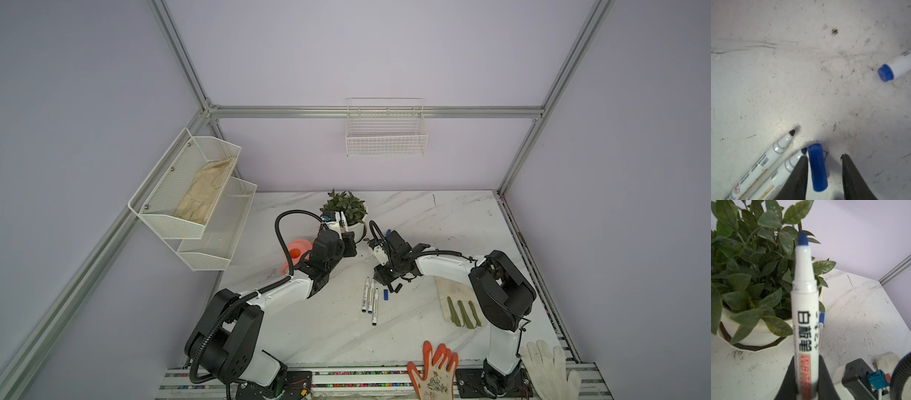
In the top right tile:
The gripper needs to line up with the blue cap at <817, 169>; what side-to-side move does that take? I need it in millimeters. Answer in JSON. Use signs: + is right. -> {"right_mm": -4}
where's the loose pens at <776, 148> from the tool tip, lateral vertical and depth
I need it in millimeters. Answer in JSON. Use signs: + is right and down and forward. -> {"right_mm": -42, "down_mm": 0, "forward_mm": 12}
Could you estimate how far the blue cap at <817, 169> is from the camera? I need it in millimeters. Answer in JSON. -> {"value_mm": 98}
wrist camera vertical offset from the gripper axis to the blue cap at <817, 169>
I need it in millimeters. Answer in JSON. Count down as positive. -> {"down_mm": 10}
